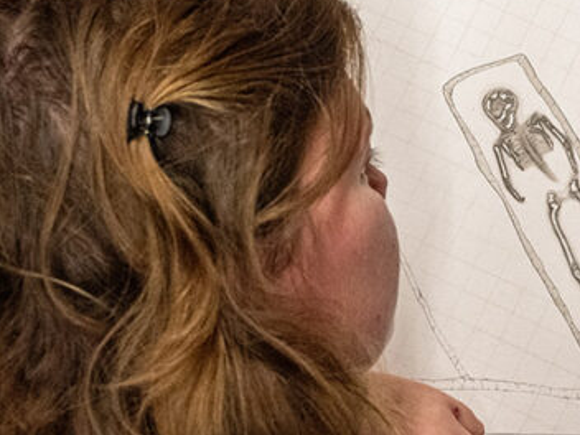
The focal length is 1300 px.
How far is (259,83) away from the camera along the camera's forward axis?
2.02ft

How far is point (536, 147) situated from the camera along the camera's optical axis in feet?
2.80

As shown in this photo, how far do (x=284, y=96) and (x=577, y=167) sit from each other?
29cm

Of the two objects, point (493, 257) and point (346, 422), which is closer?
point (346, 422)

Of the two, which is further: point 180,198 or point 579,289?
point 579,289

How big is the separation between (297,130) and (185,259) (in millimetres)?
89

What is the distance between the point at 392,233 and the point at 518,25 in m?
0.24

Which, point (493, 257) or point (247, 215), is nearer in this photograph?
point (247, 215)

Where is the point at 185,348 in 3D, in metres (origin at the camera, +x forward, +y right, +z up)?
(0.58, -0.05, -0.06)

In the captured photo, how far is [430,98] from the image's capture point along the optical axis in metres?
0.88

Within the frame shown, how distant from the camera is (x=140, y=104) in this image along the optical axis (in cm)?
59

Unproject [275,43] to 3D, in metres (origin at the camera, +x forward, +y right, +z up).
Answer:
(0.64, -0.01, 0.08)

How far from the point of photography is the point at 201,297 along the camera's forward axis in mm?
581

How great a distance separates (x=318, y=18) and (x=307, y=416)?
0.68 ft

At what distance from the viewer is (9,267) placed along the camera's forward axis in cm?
60

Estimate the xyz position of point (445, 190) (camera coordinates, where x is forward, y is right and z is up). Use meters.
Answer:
(0.86, 0.10, 0.02)

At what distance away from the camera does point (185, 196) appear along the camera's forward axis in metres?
0.58

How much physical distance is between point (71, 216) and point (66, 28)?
0.09m

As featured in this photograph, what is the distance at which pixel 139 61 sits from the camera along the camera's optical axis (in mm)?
599

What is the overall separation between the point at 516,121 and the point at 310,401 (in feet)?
1.05

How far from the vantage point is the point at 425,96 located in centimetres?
88
